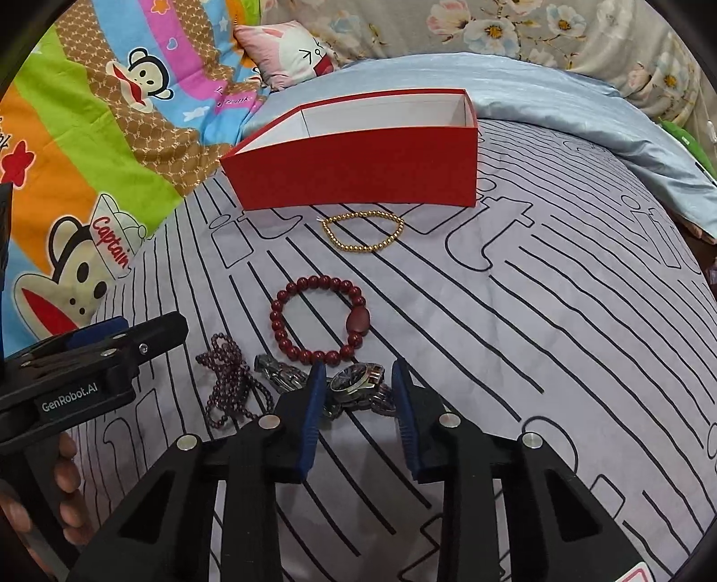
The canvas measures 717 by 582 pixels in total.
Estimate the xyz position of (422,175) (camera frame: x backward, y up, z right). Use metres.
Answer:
(-0.186, 0.093, 0.046)

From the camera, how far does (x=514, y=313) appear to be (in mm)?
137

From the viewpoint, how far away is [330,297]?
0.171m

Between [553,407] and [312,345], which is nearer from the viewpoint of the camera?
[553,407]

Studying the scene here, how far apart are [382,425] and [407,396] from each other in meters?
0.036

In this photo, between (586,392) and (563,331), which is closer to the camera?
(586,392)

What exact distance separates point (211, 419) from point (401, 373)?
0.363ft

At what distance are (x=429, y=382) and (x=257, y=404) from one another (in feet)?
0.295

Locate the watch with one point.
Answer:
[356, 378]

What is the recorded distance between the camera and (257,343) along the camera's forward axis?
16.0 centimetres

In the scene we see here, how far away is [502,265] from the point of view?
0.158 metres

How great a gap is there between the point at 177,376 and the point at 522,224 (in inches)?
10.56

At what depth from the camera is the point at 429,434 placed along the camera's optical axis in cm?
7.3

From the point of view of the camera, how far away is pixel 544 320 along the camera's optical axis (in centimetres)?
12.9

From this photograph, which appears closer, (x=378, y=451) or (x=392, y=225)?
(x=378, y=451)

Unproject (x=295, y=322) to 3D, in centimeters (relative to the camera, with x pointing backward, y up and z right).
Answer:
(-16.5, -1.3, -3.9)

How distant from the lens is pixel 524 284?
14.5 cm

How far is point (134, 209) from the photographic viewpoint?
0.286 meters
